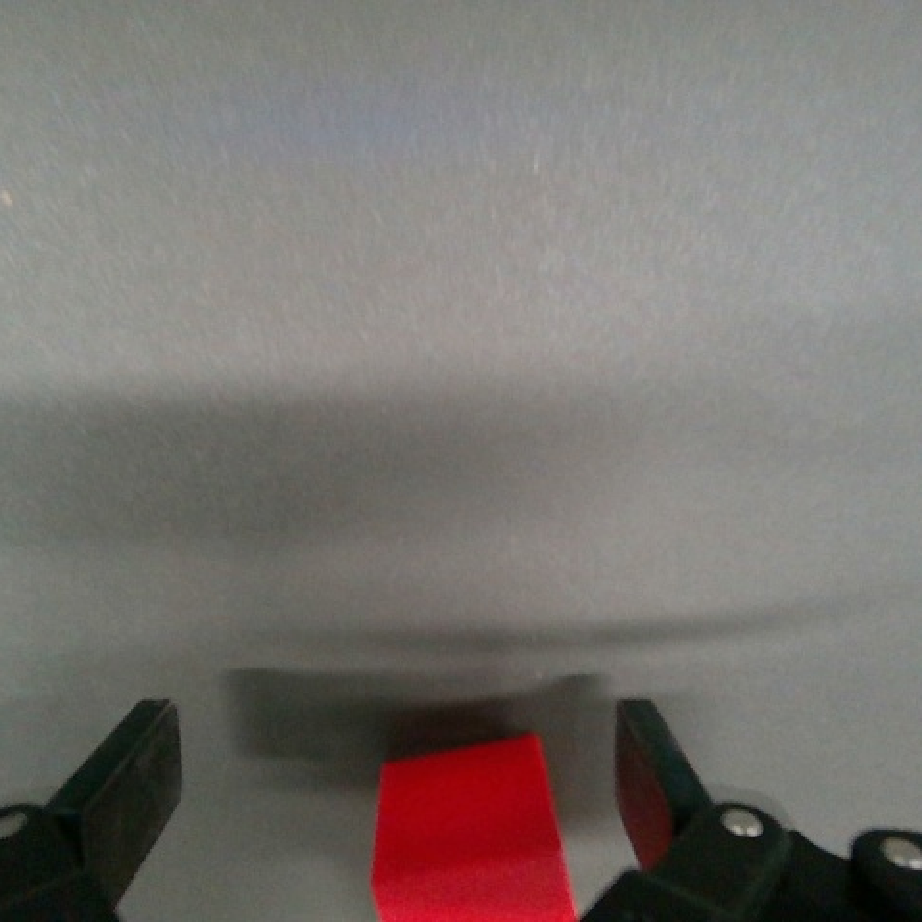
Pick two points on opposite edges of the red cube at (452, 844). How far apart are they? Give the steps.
Actual size ≈ 3.3 cm
Opposite edges: (374, 859), (557, 825)
Size in the image = √((557 - 374)² + (859 - 825)²) = 186 px
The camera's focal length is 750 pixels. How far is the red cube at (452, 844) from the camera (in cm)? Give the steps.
Depth = focal length × actual size / size in the image = 750 × 3.3 / 186 = 13.3 cm
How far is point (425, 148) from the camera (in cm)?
13.3
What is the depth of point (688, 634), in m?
0.153
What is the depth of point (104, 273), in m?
0.137
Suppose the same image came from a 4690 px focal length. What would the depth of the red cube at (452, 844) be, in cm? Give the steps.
Depth = focal length × actual size / size in the image = 4690 × 3.3 / 186 = 83.2 cm
